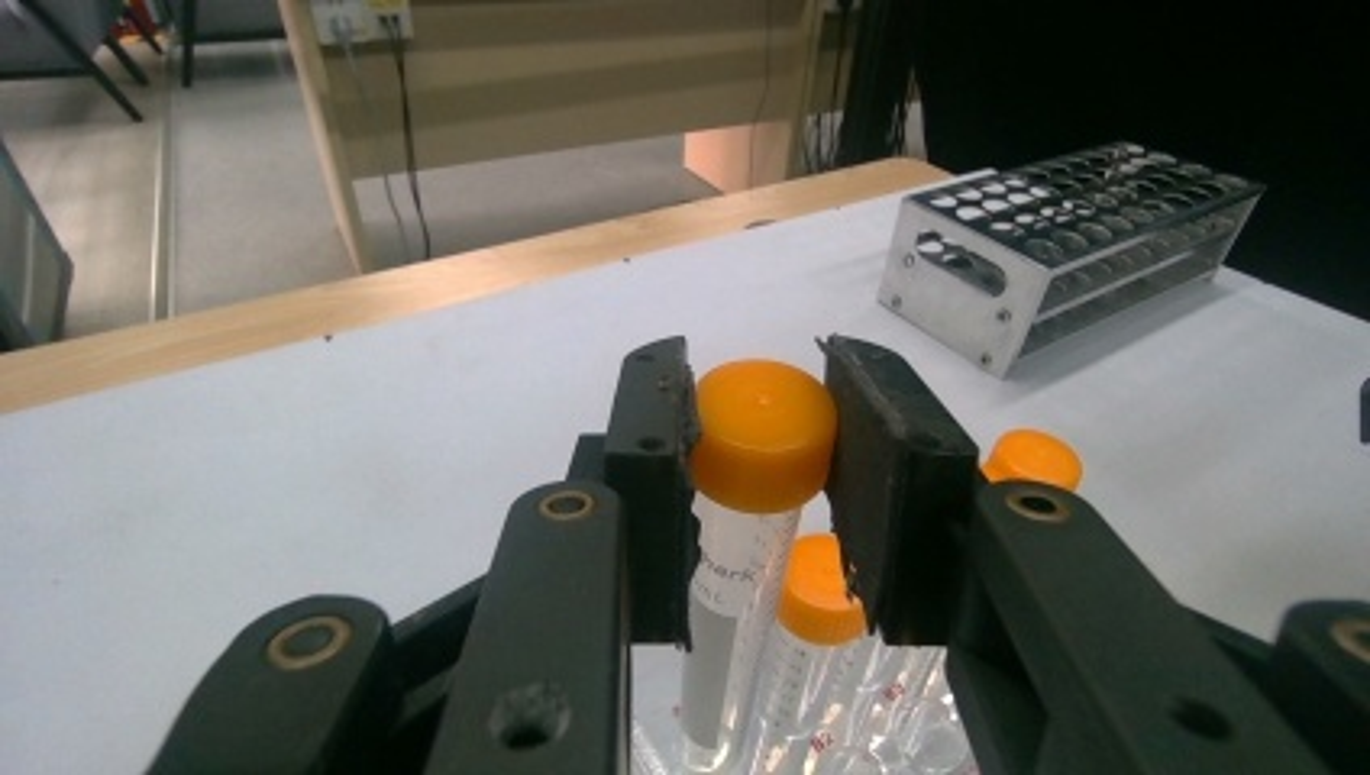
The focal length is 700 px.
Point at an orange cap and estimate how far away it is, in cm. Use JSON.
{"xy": [767, 411], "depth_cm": 9.9}
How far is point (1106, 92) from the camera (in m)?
1.14
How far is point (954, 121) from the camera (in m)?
1.47
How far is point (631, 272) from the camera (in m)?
0.48
